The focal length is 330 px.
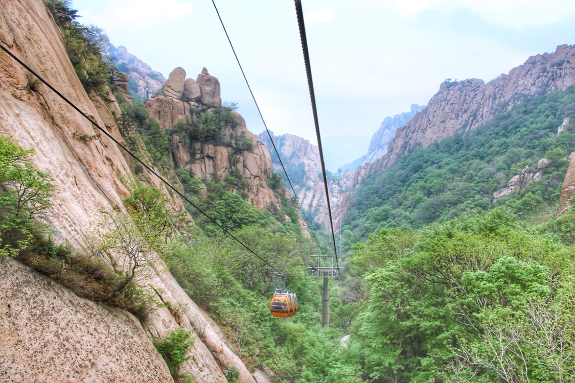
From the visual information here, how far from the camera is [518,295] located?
10.3 meters

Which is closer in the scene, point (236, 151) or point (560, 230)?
point (560, 230)

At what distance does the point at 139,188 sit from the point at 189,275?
5150 mm

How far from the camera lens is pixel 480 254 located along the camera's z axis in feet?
44.0

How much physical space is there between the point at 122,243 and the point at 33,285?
1.97 metres

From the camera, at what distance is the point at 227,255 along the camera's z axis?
23.1m

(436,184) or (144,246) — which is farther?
(436,184)

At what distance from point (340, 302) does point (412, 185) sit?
4760cm

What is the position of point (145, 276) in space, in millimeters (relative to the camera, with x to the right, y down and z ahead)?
(-3717, 2234, 8711)

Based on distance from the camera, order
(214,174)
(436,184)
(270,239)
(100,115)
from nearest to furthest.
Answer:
(100,115) → (270,239) → (214,174) → (436,184)

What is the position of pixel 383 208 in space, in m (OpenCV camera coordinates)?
(19.46, 3.47, 67.19)

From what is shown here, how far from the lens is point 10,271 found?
6.39 m

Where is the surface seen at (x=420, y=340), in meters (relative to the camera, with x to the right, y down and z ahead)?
(6.36, 7.15, 15.88)

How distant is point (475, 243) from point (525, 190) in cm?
3381

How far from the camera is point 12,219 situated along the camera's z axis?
6570 millimetres

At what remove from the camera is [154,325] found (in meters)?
9.63

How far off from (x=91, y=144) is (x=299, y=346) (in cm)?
1436

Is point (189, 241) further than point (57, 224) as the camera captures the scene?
Yes

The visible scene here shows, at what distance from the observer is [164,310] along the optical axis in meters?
10.6

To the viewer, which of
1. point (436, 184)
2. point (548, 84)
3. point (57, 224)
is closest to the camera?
point (57, 224)

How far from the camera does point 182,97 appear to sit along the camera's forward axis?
47.2 metres

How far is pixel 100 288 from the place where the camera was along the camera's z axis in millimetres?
7914

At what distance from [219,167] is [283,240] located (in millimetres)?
17669
